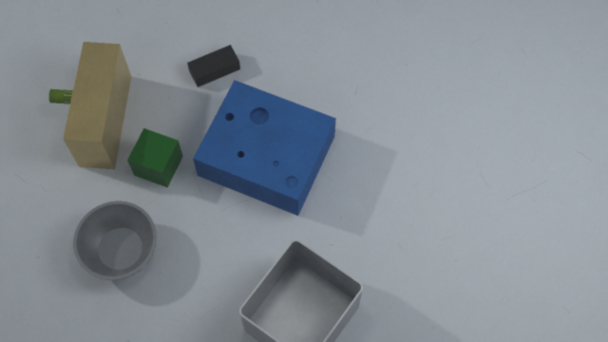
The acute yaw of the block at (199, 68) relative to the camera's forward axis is 64°.
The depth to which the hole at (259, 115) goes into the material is 0.9 cm.
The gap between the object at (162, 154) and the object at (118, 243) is 4.8 cm.
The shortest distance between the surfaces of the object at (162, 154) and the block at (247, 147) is 3.0 cm.
